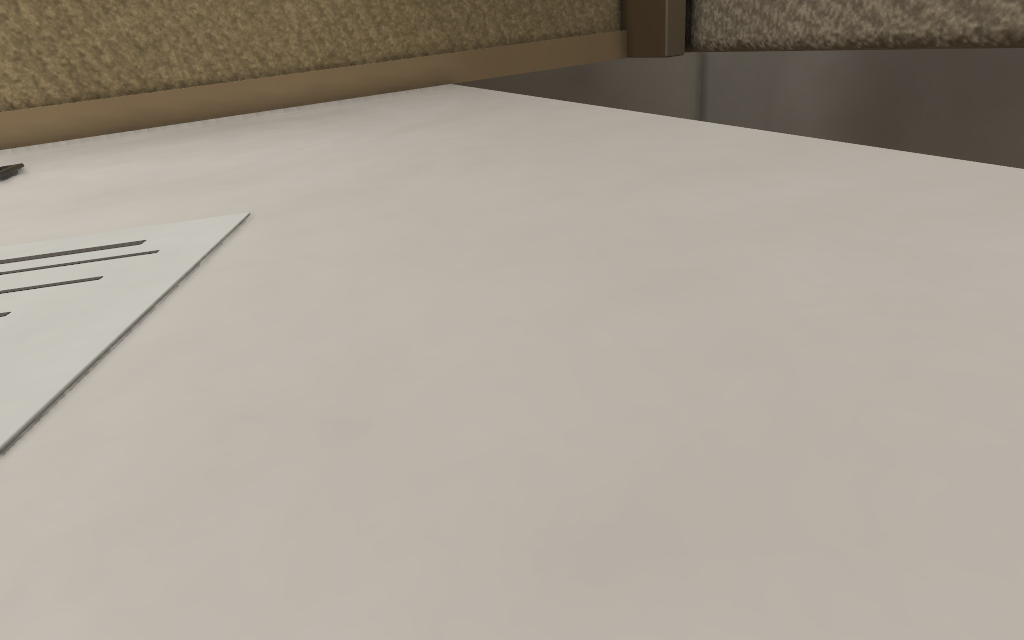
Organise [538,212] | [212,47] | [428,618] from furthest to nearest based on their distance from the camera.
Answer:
[212,47], [538,212], [428,618]

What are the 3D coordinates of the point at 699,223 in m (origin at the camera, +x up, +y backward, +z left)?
(0.046, -0.271, -0.089)

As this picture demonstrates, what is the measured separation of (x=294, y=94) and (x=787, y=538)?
1.241 m

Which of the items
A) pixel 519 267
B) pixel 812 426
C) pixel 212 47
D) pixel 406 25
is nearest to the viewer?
pixel 812 426

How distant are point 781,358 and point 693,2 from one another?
1275 millimetres

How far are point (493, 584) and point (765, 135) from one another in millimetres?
420

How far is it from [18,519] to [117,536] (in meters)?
0.031

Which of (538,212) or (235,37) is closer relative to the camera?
(538,212)

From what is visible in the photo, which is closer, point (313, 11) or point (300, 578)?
point (300, 578)

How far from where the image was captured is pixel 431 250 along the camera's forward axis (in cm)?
27.9

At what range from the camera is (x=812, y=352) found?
16.4 cm

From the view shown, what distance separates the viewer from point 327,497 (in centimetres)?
13.3

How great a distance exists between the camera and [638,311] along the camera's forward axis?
0.651 feet

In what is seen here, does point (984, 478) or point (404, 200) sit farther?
point (404, 200)

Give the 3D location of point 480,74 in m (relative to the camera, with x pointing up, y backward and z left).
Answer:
(0.539, -1.250, 0.069)

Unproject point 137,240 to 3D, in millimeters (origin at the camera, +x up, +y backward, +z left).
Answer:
(49, -349, 229)

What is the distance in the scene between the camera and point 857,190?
28.9 centimetres

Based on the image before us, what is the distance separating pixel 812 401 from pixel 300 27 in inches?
48.43

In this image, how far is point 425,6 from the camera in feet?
3.841

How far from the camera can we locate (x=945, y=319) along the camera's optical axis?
0.172 metres

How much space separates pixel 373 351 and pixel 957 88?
172.1cm

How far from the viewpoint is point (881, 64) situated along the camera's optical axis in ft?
5.017

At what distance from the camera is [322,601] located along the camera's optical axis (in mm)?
108
